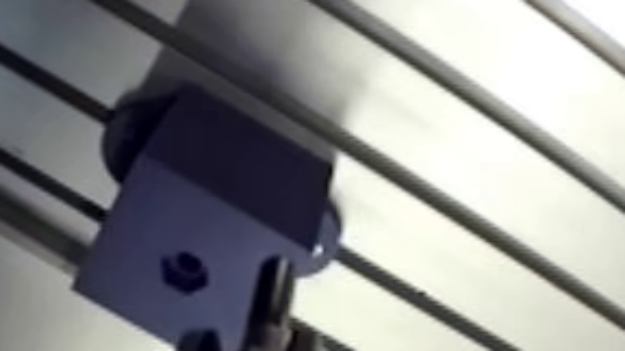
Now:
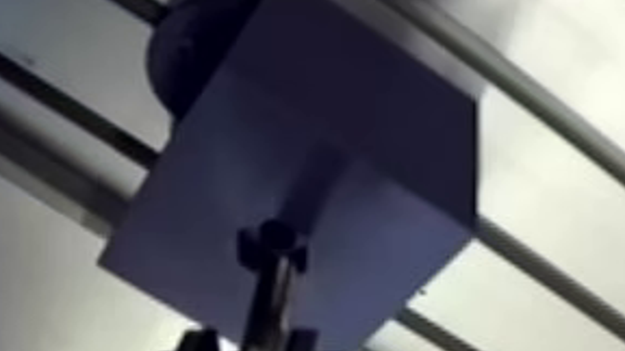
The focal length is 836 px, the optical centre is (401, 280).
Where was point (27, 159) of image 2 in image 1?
[18, 222]
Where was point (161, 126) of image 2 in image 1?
[112, 195]
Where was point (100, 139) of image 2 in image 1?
[73, 208]
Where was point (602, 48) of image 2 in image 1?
[417, 120]
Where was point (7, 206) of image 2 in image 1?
[5, 258]
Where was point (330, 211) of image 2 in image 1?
[216, 244]
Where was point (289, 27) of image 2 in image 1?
[189, 123]
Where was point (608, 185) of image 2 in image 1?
[439, 220]
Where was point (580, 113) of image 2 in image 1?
[409, 168]
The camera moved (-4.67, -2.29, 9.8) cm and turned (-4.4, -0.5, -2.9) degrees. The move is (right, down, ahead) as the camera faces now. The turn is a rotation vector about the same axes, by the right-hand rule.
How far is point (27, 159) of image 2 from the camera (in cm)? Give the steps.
Match in image 1: (18, 222)
Lens distortion: too large to triangulate
Depth by eye ≈ 28.4 cm
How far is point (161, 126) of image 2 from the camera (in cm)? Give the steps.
Match in image 1: (112, 195)
Lens distortion: too large to triangulate
Depth by eye ≈ 27.0 cm
